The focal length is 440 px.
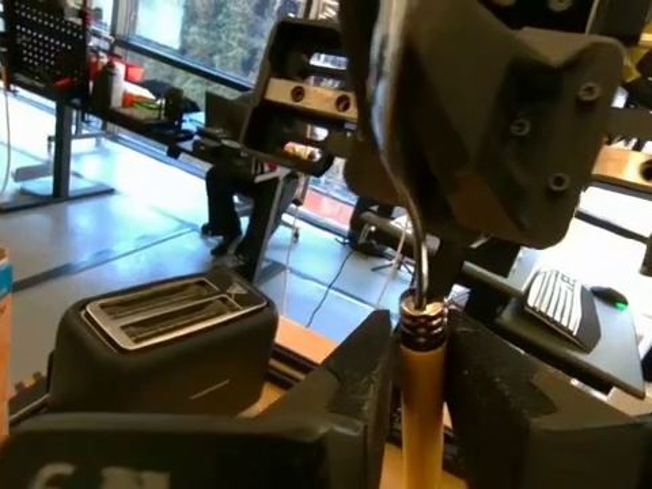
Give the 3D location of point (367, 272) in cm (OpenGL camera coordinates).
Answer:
(31.7, -20.9, -327.6)

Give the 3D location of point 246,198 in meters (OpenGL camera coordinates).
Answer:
(-0.480, 0.279, -2.781)

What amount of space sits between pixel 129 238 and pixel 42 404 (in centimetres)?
240.0

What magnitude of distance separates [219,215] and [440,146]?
272.2 centimetres

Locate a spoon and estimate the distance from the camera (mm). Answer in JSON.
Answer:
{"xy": [419, 360], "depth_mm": 92}

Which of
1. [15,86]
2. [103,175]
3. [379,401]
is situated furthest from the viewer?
[103,175]

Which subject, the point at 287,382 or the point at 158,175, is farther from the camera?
the point at 158,175

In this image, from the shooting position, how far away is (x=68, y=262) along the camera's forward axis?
242.9 centimetres

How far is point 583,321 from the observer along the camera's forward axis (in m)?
1.086

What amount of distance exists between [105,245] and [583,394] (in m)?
2.916

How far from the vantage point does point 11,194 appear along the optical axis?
9.285 ft

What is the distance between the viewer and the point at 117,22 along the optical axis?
374.1 centimetres

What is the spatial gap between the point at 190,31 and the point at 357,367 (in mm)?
4117

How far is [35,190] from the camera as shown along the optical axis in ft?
9.670

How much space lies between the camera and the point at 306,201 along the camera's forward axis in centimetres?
371.7

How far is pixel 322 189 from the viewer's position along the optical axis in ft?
11.999

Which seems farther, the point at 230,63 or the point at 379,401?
the point at 230,63

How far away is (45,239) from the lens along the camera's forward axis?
2562mm

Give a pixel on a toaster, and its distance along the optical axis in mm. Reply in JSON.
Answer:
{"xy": [166, 333], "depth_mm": 498}
